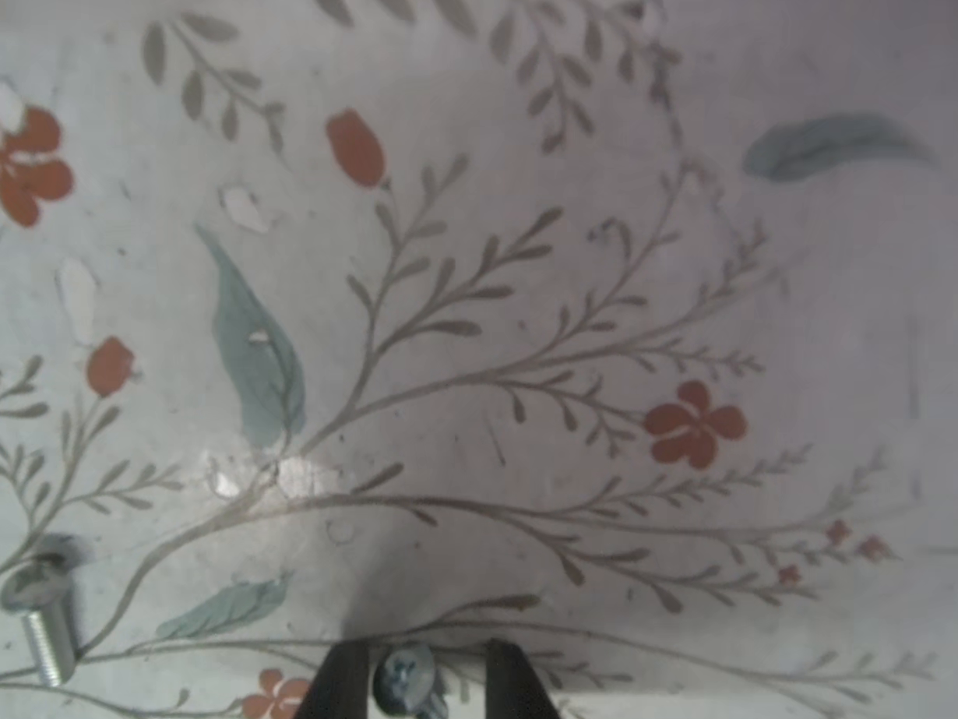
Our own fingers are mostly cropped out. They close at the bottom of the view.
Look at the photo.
**Need to know: does aligning with the screw located at 33,597 require a leftward move of the jaws?
A: No B: Yes**
B: Yes

